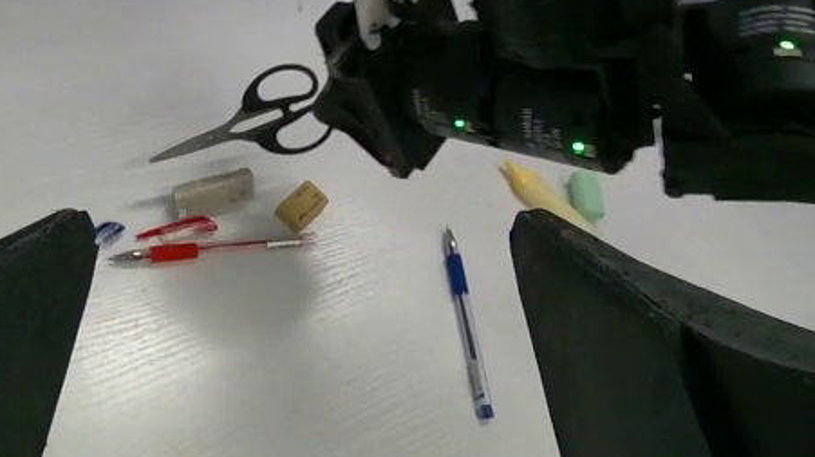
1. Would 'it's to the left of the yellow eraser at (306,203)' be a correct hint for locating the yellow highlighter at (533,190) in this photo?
no
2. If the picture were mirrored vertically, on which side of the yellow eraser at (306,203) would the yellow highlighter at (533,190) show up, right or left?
right
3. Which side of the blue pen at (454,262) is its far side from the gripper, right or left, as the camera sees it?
right
